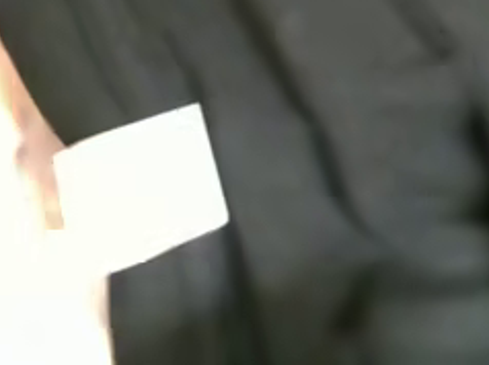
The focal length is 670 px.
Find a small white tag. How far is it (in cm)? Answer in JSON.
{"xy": [140, 197], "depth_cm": 13.9}
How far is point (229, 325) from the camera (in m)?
0.14
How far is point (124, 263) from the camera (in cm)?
13.6
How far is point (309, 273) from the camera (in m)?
0.15
